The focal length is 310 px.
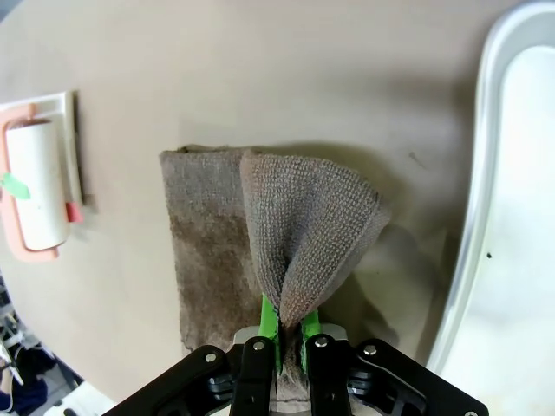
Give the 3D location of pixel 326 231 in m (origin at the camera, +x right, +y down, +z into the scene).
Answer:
(0.018, 0.006, 0.113)

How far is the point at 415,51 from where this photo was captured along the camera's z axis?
122 mm

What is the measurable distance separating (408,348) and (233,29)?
208 millimetres

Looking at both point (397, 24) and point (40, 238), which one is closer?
point (397, 24)

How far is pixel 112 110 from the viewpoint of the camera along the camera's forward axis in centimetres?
20.7

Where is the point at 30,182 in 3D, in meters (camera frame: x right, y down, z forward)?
(-0.194, -0.025, 0.195)

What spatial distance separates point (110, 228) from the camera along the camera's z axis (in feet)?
0.798

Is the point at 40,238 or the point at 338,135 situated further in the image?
the point at 40,238

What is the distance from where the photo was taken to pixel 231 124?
171 mm

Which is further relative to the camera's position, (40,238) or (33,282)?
(33,282)

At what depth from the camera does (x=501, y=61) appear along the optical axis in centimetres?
9.3

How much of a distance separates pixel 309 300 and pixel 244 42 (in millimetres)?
135

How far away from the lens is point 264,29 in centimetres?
14.7

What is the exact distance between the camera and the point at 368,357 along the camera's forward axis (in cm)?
9.1

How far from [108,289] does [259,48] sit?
255mm

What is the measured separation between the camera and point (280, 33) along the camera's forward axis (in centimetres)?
14.5

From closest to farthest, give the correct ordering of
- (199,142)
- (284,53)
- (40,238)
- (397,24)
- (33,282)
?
1. (397,24)
2. (284,53)
3. (199,142)
4. (40,238)
5. (33,282)

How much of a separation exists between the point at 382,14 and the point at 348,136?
64 millimetres

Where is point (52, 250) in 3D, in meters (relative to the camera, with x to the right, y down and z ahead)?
(-0.194, 0.031, 0.223)

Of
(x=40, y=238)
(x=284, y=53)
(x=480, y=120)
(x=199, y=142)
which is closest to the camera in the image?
(x=480, y=120)

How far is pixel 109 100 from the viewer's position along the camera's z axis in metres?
0.206

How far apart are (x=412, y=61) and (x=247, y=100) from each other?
3.44 inches

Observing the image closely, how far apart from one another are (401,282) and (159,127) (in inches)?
6.82
